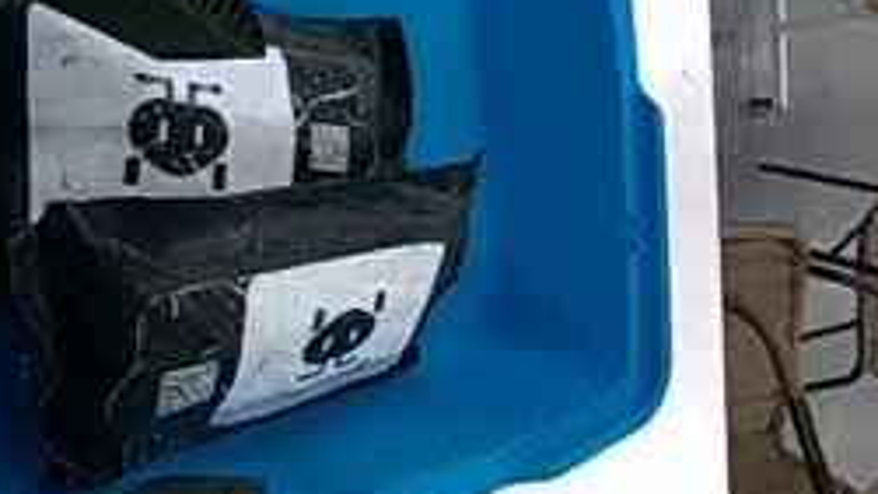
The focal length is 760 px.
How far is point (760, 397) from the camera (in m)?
1.421
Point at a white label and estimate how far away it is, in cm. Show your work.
Pixel: (148, 127)
Edges: (29, 113), (292, 113)
Size in the image = 292 - 29 = 263 px
Physical size ≈ 6.4 cm
Distance from the camera = focal length · physical size / size in the image = 760 · 6.4 / 263 = 18.5 cm
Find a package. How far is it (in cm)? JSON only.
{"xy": [215, 310], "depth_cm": 17.1}
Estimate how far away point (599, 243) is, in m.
0.291
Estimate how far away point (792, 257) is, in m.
1.350
